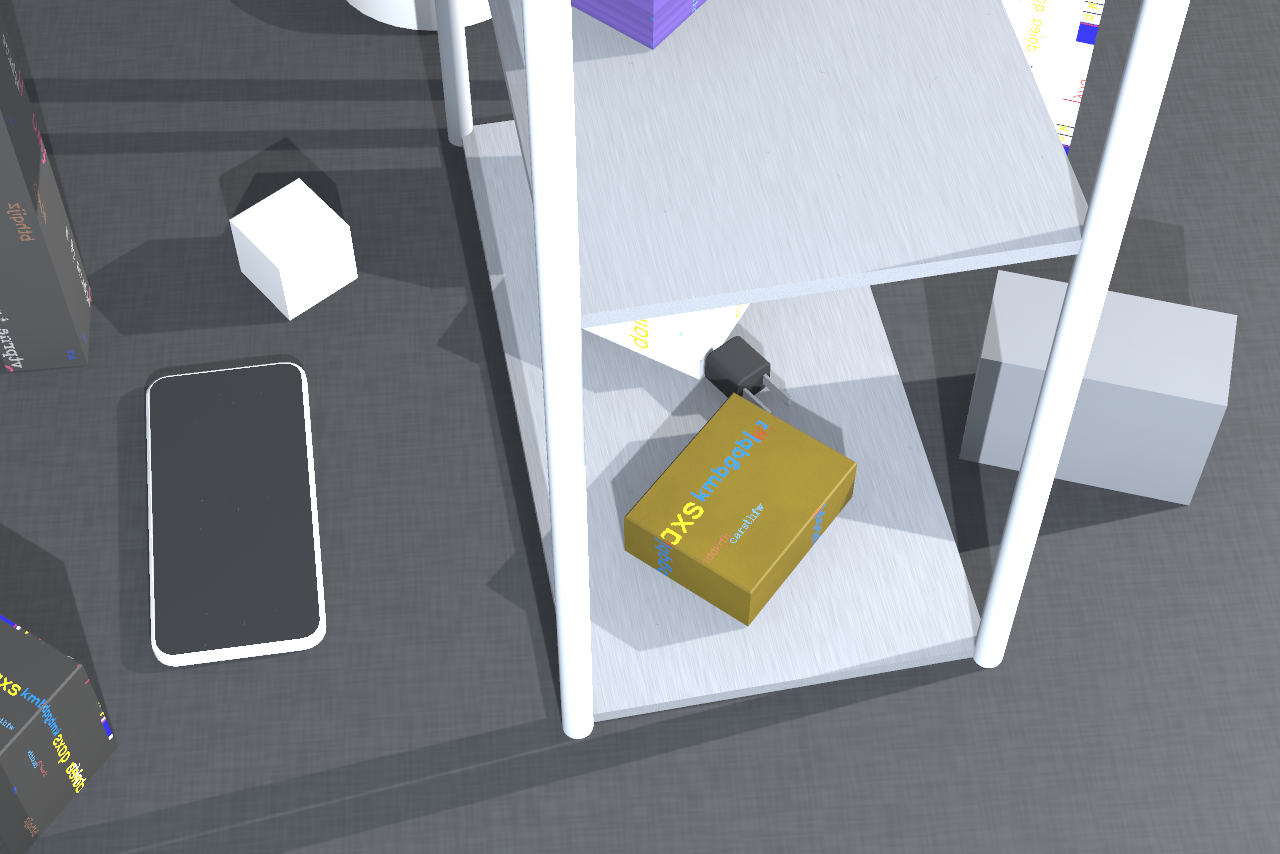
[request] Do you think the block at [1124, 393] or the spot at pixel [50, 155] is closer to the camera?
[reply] block at [1124, 393]
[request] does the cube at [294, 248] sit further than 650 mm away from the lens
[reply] yes
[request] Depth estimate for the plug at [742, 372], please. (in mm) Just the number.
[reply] 987
